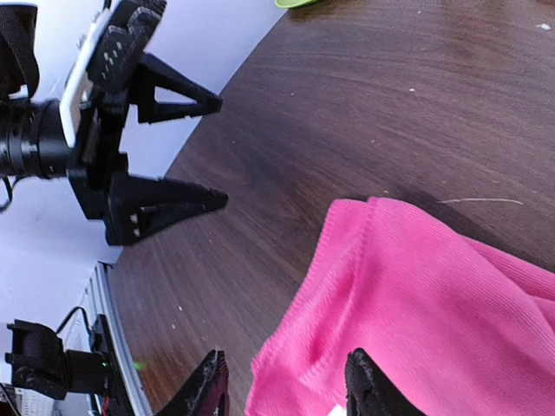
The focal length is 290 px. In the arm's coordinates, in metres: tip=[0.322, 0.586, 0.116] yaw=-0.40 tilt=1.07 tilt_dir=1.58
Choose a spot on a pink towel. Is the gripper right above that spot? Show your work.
Pink towel: pixel (452, 314)
Going straight down, the gripper lands at: (376, 357)
Gap right in the picture ≈ 0.051 m
Gap up in the picture ≈ 0.016 m
Picture right, in the arm's axes = (cos(yaw), sin(yaw)) = (cos(-0.40), sin(-0.40)) = (0.921, -0.389)
Picture up, in the arm's axes = (-sin(yaw), cos(yaw)) = (0.389, 0.921)
Move = gap right × picture right + gap up × picture up = 0.051 × (0.921, -0.389) + 0.016 × (0.389, 0.921) = (0.053, -0.005) m
Goal = tip + move = (0.322, 0.586) + (0.053, -0.005) = (0.375, 0.581) m
Length of the move = √(0.053² + (-0.005)²) = 0.053 m
Lined up (within 0.02 m)? 0.053 ≥ 0.02, so no
